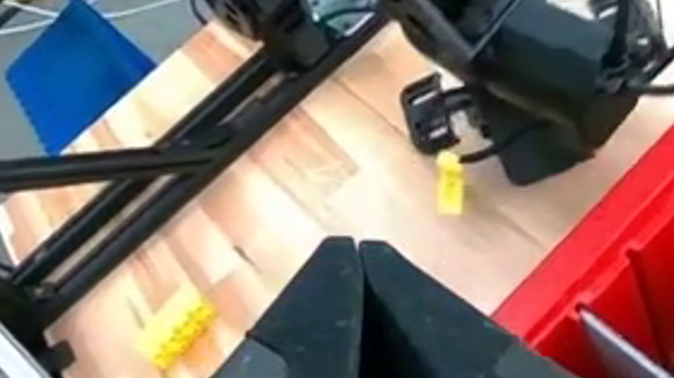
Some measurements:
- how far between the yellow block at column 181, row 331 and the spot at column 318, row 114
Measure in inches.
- 9.0 in
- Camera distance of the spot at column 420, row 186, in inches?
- 24.9 in
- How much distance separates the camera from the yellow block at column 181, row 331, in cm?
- 62.8 cm
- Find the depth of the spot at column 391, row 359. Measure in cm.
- 8.4 cm
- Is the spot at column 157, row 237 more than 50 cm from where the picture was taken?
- yes
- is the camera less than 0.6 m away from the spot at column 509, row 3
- yes
